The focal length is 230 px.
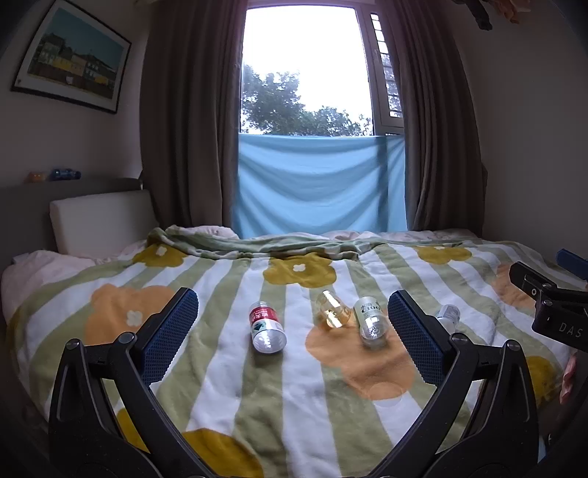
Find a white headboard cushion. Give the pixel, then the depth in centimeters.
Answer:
(102, 220), 70.3 centimeters

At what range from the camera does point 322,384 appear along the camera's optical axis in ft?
0.982

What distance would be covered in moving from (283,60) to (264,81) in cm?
20.4

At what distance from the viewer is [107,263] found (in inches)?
21.00

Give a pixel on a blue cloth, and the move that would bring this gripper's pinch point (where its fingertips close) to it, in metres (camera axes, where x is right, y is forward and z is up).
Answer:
[319, 184], offset (0.152, 1.197, 0.283)

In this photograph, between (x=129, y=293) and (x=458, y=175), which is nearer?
(x=129, y=293)

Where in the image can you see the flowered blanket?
(228,386)

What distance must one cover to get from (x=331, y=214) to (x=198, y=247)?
0.800 meters

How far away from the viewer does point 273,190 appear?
1329mm

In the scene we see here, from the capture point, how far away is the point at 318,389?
0.954 ft

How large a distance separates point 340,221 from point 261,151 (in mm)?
635

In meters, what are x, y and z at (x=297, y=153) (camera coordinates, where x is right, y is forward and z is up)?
(0.018, 1.297, 0.430)

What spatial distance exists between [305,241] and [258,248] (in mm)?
194

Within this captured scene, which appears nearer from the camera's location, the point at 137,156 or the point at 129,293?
the point at 129,293

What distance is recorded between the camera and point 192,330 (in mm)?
437

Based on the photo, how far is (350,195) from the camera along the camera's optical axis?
1344mm

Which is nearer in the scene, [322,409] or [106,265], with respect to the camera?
[322,409]

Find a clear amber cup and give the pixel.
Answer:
(333, 313)

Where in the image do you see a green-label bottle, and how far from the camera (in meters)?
(370,321), 0.408 meters

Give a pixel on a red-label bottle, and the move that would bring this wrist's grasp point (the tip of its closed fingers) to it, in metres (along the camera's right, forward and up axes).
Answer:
(266, 327), offset (-0.050, 0.262, -0.156)

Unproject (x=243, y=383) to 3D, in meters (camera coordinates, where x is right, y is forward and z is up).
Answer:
(-0.085, 0.309, -0.267)

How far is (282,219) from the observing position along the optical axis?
4.459ft

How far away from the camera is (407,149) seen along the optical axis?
3.853 ft
